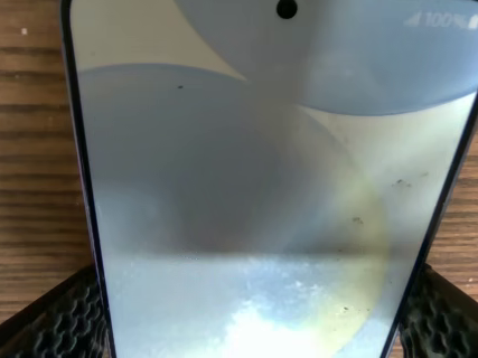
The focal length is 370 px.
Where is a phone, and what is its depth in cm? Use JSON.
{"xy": [279, 88], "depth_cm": 6.5}
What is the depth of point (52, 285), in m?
0.102
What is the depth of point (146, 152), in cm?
7.1
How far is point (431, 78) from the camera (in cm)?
6.4
